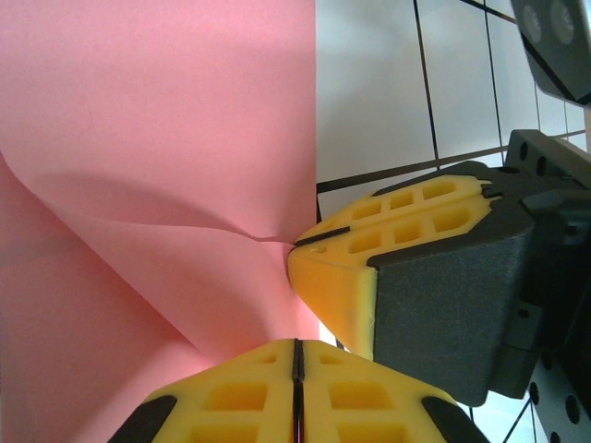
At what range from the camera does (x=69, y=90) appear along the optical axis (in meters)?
0.087

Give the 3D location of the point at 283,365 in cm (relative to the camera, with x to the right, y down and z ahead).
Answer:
(-0.2, 2.9, 7.5)

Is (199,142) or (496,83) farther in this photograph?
(496,83)

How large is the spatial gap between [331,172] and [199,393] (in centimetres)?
10.1

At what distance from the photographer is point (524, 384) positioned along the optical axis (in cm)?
10.4

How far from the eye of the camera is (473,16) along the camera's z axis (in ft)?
0.800

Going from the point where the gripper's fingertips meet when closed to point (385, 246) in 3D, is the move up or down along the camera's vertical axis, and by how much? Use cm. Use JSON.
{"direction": "up", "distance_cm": 2.8}

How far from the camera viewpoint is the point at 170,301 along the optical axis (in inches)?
4.02

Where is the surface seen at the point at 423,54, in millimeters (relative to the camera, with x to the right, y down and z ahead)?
(71, -92, 198)

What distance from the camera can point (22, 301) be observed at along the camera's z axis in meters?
0.080

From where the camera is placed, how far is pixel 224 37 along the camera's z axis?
0.381ft

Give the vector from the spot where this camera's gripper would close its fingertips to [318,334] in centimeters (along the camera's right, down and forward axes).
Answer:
(0.8, 0.8, 4.5)

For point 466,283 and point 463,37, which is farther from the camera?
point 463,37

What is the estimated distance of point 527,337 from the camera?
0.098m

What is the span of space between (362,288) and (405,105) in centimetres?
12.3

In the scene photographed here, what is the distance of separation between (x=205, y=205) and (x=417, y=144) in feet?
0.419

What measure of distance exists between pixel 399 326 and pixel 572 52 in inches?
3.14

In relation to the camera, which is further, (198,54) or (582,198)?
(198,54)

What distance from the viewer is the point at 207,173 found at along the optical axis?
11.1 centimetres

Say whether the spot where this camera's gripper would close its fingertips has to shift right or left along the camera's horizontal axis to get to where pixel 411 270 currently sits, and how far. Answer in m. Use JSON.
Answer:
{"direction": "right", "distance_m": 0.028}

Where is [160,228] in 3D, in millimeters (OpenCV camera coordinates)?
(-37, 1, 101)

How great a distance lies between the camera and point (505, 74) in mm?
279

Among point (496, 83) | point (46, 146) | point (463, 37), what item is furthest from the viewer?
point (496, 83)

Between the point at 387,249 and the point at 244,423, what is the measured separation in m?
0.058

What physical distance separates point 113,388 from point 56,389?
1.2 centimetres

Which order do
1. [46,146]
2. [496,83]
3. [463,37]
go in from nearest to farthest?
[46,146], [463,37], [496,83]

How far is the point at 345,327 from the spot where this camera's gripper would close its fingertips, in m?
0.020
